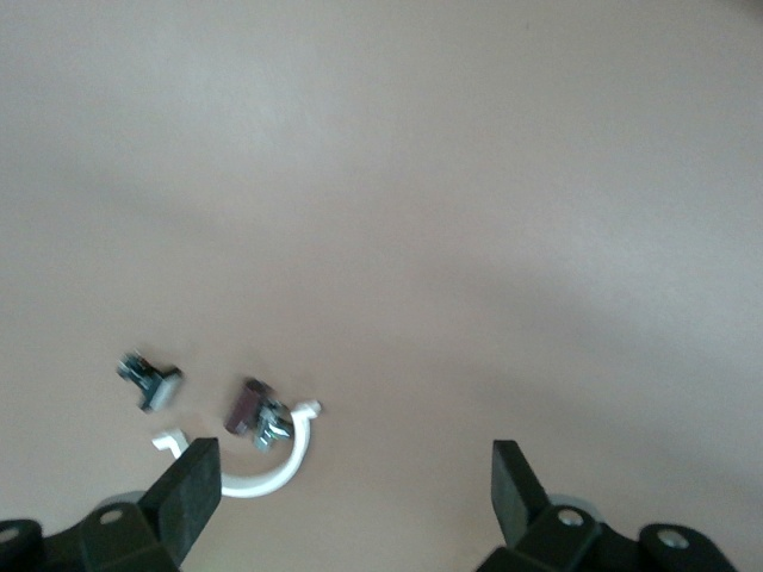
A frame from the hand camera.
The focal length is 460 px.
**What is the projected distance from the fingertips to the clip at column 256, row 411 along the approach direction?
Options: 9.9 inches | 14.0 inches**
14.0 inches

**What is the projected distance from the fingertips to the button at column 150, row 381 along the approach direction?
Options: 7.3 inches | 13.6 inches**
13.6 inches

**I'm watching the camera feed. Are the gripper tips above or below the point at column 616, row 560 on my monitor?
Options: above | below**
above

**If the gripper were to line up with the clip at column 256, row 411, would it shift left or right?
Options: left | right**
left

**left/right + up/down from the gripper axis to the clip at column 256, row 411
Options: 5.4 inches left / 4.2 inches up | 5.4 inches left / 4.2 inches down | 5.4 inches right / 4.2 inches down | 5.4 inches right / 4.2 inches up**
5.4 inches left / 4.2 inches down

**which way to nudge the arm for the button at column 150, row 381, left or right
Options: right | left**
left

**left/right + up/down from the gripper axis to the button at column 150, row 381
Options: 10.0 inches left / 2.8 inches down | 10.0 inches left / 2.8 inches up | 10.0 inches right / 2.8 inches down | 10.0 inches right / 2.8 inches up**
10.0 inches left / 2.8 inches down

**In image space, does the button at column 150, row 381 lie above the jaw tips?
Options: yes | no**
yes

